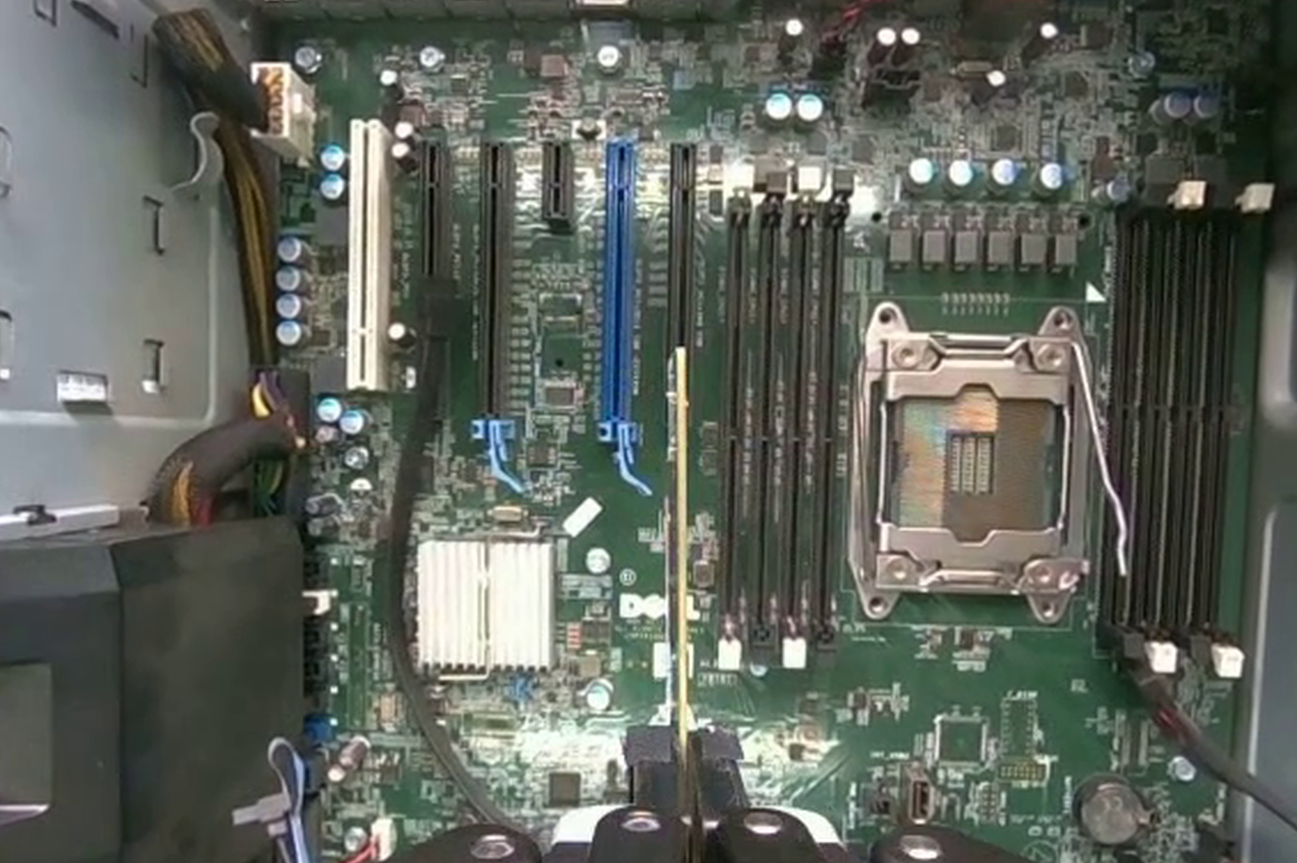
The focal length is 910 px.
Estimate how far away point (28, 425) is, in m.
0.198
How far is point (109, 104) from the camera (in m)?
0.223
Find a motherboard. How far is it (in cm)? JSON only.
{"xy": [901, 274], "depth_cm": 29.2}
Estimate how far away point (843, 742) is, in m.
0.302
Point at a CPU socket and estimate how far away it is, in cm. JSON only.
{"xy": [967, 485], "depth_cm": 29.3}
